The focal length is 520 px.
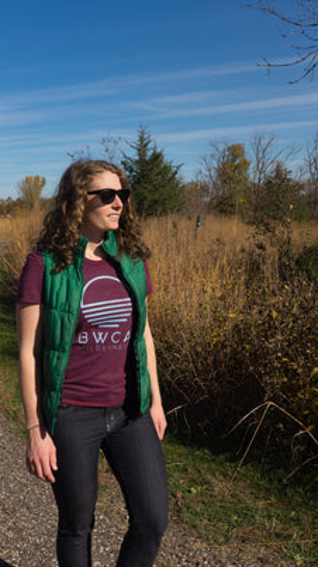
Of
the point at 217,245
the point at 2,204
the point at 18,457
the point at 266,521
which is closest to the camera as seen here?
the point at 266,521

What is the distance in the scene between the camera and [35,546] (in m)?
2.94

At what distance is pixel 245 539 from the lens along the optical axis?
306cm

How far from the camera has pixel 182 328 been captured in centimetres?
520

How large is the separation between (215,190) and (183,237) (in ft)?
51.7

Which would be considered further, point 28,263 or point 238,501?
point 238,501

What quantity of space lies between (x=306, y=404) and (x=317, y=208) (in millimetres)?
12120

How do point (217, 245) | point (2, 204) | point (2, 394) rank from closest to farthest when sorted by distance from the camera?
point (2, 394) → point (217, 245) → point (2, 204)

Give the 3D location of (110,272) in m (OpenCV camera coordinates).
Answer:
(-0.19, -0.05, 2.09)

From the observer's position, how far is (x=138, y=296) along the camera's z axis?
2110 millimetres

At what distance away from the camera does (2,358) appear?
7.08 metres

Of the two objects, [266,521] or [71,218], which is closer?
[71,218]

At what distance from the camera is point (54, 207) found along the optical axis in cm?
211

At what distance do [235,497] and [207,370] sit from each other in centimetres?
145

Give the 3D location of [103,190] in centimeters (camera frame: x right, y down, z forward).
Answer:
(-22, -37, 204)

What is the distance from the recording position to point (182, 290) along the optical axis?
19.5ft

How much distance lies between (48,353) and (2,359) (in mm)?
5415

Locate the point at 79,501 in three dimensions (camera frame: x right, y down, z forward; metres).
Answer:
(-0.30, 0.82, 1.97)

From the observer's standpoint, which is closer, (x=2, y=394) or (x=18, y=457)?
(x=18, y=457)

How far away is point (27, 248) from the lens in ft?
36.8

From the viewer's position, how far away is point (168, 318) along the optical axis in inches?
223

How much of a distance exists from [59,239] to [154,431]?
2.87 feet

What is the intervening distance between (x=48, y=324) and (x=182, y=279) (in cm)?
439
